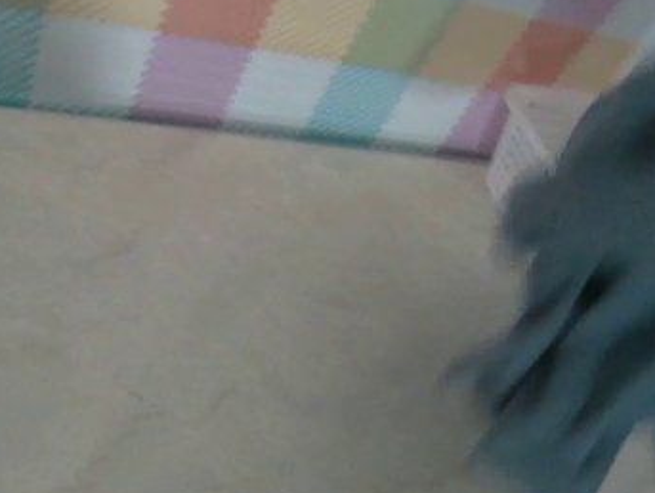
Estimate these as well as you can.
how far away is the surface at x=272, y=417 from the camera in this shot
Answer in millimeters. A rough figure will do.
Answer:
509 mm
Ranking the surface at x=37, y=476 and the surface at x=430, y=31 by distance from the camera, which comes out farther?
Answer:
the surface at x=430, y=31
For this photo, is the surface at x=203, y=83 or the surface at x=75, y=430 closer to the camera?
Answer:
the surface at x=75, y=430
